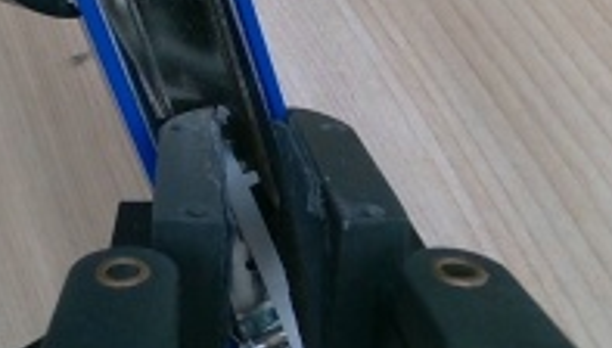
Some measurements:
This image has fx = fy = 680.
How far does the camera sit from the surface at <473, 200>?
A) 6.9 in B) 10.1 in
A
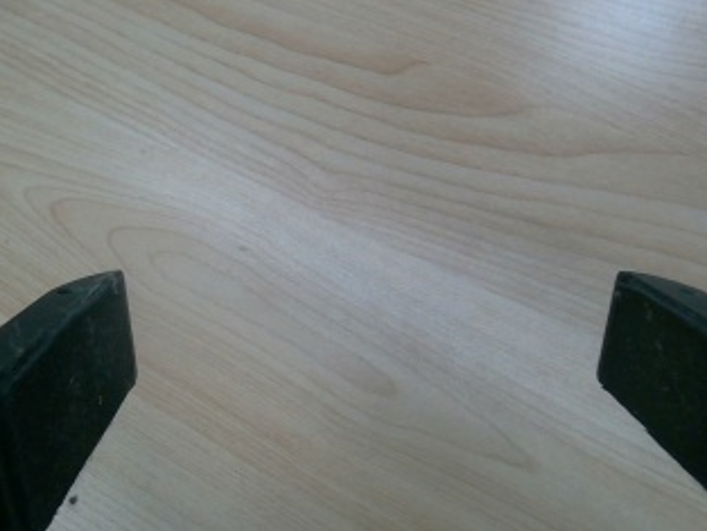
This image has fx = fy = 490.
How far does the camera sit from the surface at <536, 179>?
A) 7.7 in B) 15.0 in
A
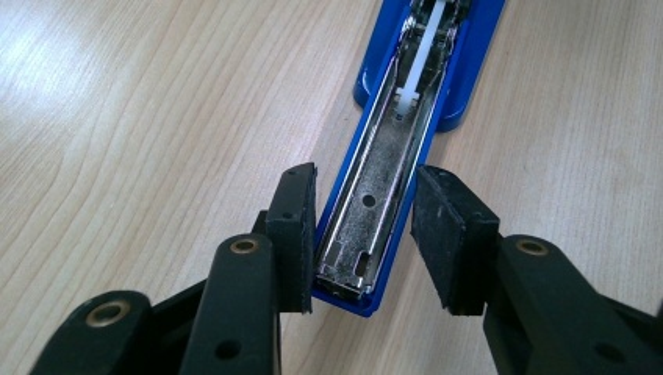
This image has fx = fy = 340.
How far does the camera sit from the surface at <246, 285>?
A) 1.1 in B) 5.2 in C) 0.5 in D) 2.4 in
D
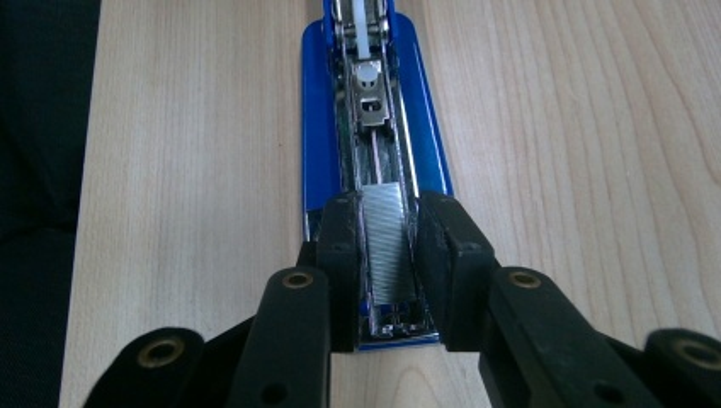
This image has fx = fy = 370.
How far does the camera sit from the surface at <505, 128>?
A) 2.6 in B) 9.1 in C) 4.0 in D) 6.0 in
D
